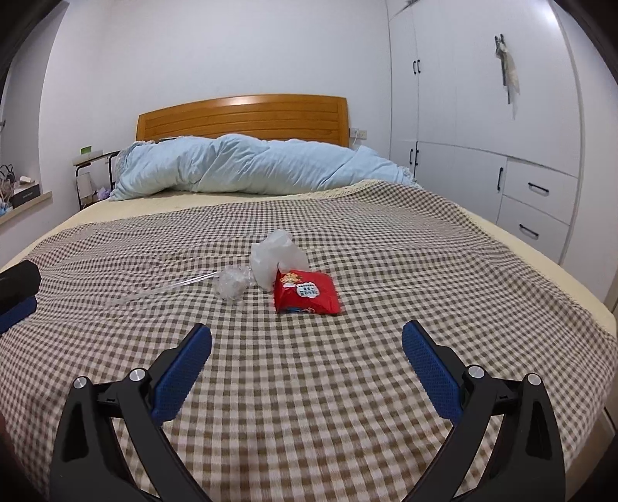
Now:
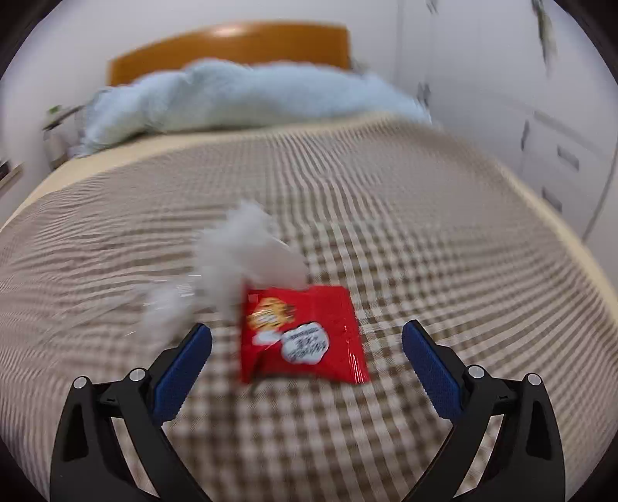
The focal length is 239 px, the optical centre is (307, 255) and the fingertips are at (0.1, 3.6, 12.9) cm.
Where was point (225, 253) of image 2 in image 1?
[266, 250]
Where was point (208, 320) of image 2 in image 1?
[245, 303]
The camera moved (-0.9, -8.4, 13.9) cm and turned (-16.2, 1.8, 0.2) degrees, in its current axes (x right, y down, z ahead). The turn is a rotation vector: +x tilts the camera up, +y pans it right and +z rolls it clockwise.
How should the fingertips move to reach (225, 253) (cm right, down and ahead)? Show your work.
Same point in image 1: (266, 250)
Lens distortion: small
Corrected for the turn = (266, 250) rotated by (16.2, -1.8, -0.2) degrees = (256, 180)
Disparity in y = 180 - 253 = -73 px
Pixels from centre = 180 - 255 = -75 px
Depth = (focal length × move down - pixels from centre × move ahead) / disparity = (239 × (-8.4) - (-75) × 13.9) / (-73) = (-2007.6 - (-1042.5)) / (-73) = -965.1 / (-73) = 13.2 cm
Right of the camera = (x - centre x) × depth / focal length = (225 - 307) × 13.2 / 239 = -4.5 cm
Down from the camera = (y - centre y) × depth / focal length = (253 - 255) × 13.2 / 239 = -0.1 cm
Offset = (right, down, depth) - fingertips = (-4.5, -0.1, 13.2) - (0.1, 3.6, 12.9) = (-4.6, -3.7, 0.3) cm
Between the fingers? no
